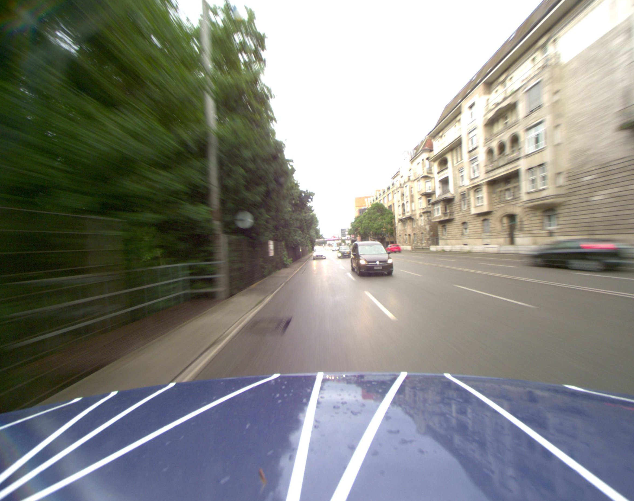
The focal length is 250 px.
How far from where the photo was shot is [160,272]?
6.06 meters

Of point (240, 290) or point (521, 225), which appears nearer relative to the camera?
point (240, 290)

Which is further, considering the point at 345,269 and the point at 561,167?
the point at 561,167

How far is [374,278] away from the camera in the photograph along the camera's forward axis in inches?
487

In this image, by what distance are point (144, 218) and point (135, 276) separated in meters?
1.24

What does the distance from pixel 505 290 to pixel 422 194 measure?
1631 inches

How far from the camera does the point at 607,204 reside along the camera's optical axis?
53.4 feet

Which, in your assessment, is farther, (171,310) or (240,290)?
(240,290)

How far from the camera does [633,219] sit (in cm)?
1495

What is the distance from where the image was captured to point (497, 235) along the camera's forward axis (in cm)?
2686

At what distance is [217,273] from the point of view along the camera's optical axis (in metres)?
8.22

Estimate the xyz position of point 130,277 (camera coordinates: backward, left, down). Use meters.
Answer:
(-5.07, 3.78, 0.54)

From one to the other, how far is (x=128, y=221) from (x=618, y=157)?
26031 mm

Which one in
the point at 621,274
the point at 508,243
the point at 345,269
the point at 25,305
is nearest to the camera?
the point at 25,305

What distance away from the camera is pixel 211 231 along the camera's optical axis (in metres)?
7.54

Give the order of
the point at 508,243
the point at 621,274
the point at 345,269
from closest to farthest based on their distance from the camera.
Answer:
1. the point at 621,274
2. the point at 345,269
3. the point at 508,243

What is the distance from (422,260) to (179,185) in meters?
20.1

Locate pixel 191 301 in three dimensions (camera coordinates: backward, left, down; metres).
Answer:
(-8.64, 4.33, 1.75)

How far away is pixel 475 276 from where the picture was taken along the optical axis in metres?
10.9

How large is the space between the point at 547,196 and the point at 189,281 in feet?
85.6

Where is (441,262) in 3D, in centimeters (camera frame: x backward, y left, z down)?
(-1890, -965, 92)

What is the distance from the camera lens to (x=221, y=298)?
27.2 ft

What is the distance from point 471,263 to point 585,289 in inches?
396
